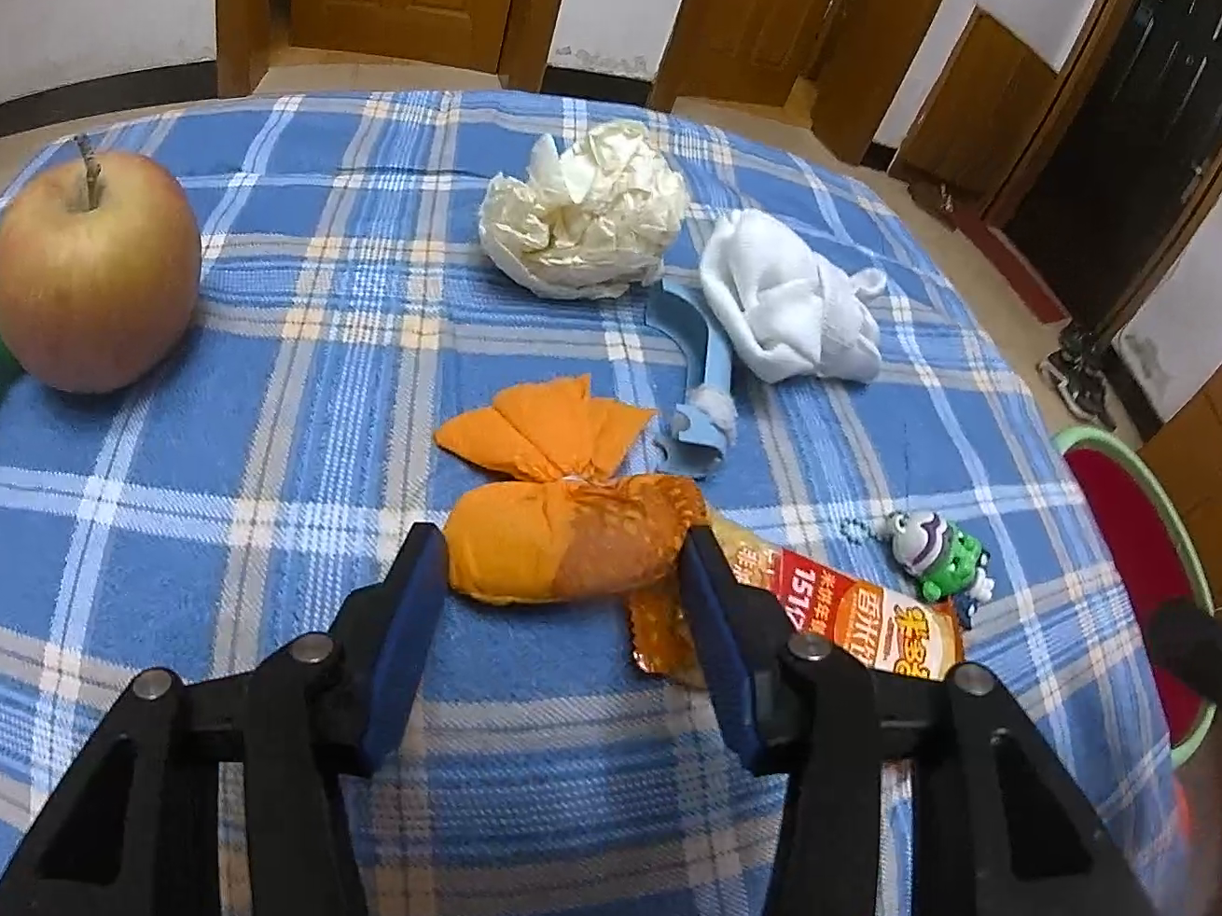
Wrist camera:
Question: Would it be a mistake to say the apple at <94, 272> is farther from the camera than the crumpled cream paper ball at <583, 222>?
A) no
B) yes
Answer: B

Question: If a text caption were centered exactly between the orange wrapper at <565, 553> and the snack packet at <854, 627>, on which side of the caption would the orange wrapper at <565, 553> be: right or left?
A) left
B) right
Answer: A

Question: Hit the apple at <94, 272> from its left side, as seen in the image: would it move toward the picture's middle?
A) yes
B) no
Answer: A

Question: From the camera's view, the space between the apple at <94, 272> and the orange wrapper at <565, 553> lies on which side of the orange wrapper at <565, 553>, right or left?
A) right
B) left
Answer: B

Question: If something moved straight from the lens to each object at the same pace, which trip, to the snack packet at <854, 627> or the crumpled cream paper ball at <583, 222>, would be slower?
A) the snack packet
B) the crumpled cream paper ball
Answer: B

